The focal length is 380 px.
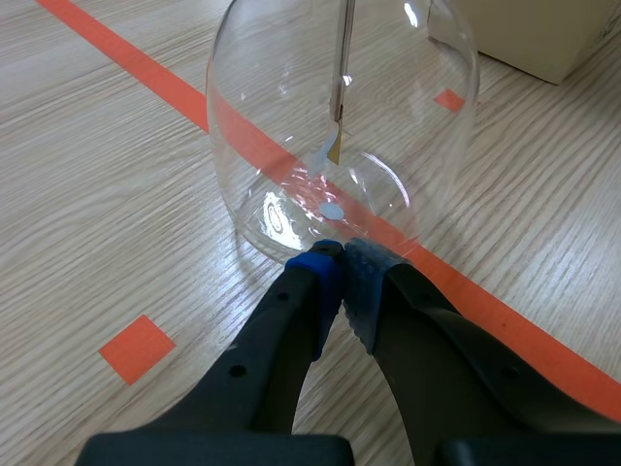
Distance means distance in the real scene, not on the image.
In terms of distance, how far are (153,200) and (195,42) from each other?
14.4 centimetres

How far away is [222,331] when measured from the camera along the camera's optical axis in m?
0.139

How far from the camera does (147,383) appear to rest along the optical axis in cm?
12.8

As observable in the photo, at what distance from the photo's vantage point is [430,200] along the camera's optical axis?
17.6 cm

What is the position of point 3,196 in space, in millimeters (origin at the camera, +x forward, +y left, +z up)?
(177, 145, 21)

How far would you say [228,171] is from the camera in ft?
0.611

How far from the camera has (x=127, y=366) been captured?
0.431ft

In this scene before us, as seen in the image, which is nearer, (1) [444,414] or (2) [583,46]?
(1) [444,414]

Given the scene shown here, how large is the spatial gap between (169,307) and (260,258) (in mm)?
40

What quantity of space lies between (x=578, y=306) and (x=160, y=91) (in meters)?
0.238

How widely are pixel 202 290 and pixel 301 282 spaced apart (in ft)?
0.220

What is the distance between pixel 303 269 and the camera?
10.3 cm

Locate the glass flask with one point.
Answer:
(340, 126)

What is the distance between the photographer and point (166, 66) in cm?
24.2

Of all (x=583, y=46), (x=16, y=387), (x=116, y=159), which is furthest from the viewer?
(x=583, y=46)

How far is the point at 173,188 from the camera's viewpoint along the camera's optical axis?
180 mm

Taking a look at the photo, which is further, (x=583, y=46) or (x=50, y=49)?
(x=50, y=49)

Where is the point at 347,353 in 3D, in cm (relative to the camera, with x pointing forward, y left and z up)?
(13.4, -1.2, -4.0)
